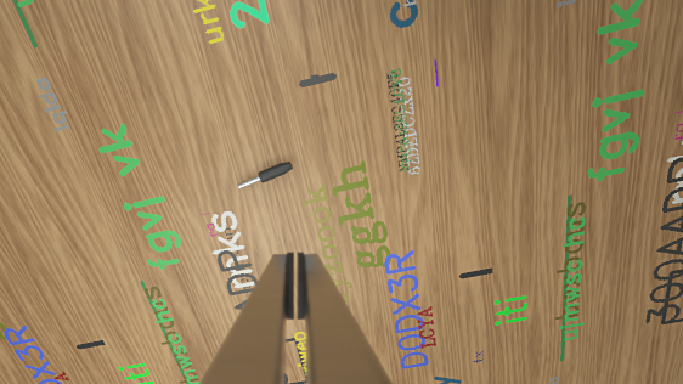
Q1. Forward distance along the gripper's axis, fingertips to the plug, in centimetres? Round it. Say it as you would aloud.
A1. Sixteen centimetres

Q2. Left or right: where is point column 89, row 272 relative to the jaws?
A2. Left

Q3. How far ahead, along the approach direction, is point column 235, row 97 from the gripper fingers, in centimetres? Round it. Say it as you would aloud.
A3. Seventeen centimetres

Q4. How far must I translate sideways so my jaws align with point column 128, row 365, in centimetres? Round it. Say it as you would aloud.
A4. Left: sixteen centimetres

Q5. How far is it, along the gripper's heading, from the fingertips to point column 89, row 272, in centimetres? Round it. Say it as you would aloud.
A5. Seventeen centimetres

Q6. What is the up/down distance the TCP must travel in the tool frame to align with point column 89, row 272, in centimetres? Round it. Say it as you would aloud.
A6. Down: ten centimetres

